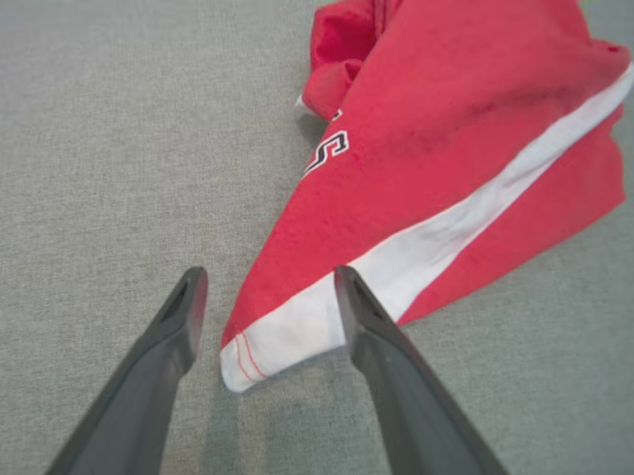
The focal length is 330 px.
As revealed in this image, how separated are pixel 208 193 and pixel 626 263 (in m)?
0.23

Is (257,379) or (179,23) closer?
(257,379)

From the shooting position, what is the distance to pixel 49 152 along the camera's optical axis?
17.7cm

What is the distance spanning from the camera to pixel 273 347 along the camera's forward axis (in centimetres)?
12.4

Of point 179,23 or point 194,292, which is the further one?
point 179,23

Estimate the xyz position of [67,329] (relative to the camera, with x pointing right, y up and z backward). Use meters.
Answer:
(-0.117, -0.044, -0.139)

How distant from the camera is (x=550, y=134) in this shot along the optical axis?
6.32 inches

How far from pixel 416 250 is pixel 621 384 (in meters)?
0.13

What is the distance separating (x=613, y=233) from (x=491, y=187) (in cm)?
10.6

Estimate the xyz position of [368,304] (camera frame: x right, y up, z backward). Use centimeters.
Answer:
(1.3, -1.7, -8.7)

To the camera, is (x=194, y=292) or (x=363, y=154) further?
(x=363, y=154)

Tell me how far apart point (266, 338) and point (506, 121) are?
0.440 ft

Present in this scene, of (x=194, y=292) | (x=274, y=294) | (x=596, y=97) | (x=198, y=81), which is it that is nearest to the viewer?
(x=194, y=292)

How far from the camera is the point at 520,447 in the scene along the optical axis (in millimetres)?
150

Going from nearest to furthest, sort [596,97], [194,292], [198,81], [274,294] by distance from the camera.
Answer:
[194,292], [274,294], [596,97], [198,81]

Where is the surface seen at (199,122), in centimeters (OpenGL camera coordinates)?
(-7.4, 7.2, -19.5)

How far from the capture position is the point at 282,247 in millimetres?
126

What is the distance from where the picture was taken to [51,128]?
0.606 feet

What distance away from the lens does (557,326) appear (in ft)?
0.57

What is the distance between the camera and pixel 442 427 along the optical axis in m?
0.06

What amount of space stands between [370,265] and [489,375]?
0.272ft

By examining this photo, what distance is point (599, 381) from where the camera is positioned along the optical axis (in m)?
0.17

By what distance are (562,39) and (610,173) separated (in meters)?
0.09
